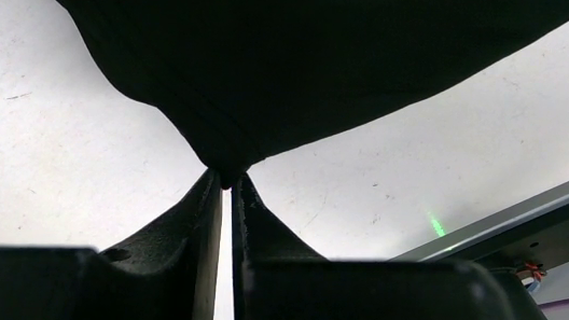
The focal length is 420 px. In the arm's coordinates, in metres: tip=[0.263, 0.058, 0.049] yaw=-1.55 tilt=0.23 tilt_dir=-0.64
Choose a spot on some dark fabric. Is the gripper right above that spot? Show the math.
Dark fabric: at (280, 7)
Spot straight below the gripper: (217, 108)
Gap right in the picture ≈ 0.025 m
Gap up in the picture ≈ 0.044 m
Picture right, in the arm's axes = (cos(yaw), sin(yaw)) = (cos(-1.55), sin(-1.55)) = (0.021, -1.000)
Picture up, in the arm's axes = (-sin(yaw), cos(yaw)) = (1.000, 0.021)
Move = gap right · picture right + gap up · picture up = 0.025 · (0.021, -1.000) + 0.044 · (1.000, 0.021) = (0.045, -0.024) m
New position = tip + move = (0.263, 0.058) + (0.045, -0.024) = (0.308, 0.034) m
Distance to move = √(0.045² + (-0.024)²) = 0.051 m
Lined up (within 0.02 m)? 0.051 ≥ 0.02, so no
